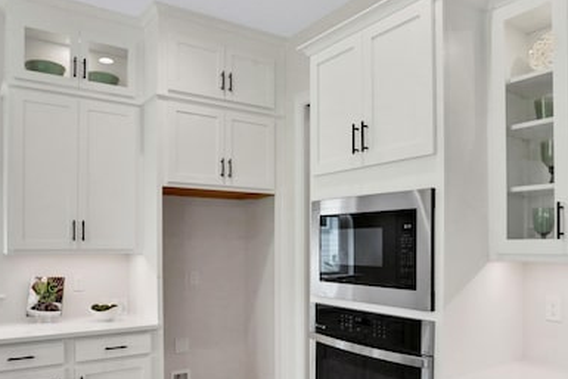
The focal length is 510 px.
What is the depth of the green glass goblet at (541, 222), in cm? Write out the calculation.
Endpoints: (543, 206), (543, 238)
True size: about 12.7 cm
Size in the image = 238 - 206 = 32 px
Depth = focal length * true size / size in the image = 510 * 12.7 / 32 = 202.4 cm
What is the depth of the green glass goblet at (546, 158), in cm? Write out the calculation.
Endpoints: (546, 139), (549, 182)
True size: about 17.2 cm
Size in the image = sqrt((549 - 546)^2 + (182 - 139)^2) = 43 px
Depth = focal length * true size / size in the image = 510 * 17.2 / 43 = 204.0 cm
